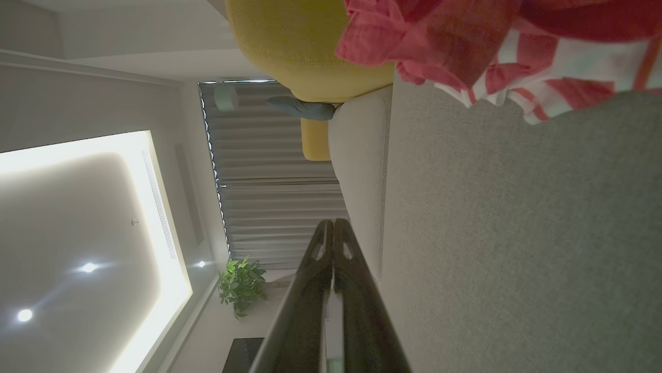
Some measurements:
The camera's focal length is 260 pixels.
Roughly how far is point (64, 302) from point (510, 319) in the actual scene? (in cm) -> approx. 273.2 centimetres
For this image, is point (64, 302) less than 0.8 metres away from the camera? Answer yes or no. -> no
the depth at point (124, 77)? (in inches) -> approx. 92.9 inches
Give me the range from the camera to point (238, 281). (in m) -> approx. 3.656 metres
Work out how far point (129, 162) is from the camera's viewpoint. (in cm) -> approx. 250.0 centimetres
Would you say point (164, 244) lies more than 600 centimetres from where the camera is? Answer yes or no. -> no
